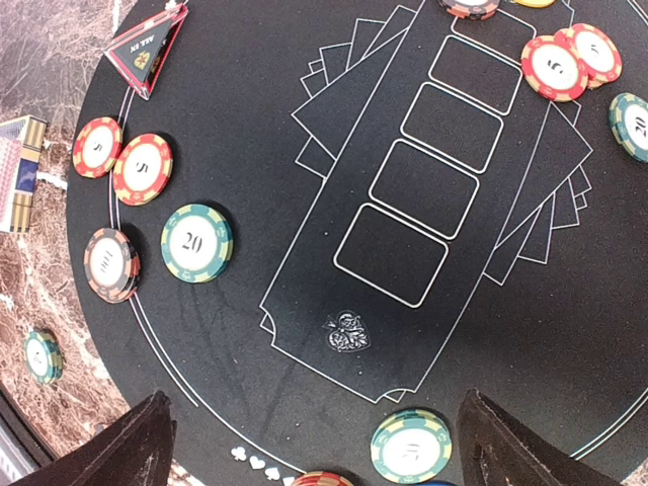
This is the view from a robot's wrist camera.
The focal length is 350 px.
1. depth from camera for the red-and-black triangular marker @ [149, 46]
7.2 in.
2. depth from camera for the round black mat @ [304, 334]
6.4 in.
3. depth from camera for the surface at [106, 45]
7.9 in.
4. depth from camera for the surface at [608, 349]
5.2 in.
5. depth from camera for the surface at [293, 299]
6.5 in.
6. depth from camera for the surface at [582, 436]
5.2 in.
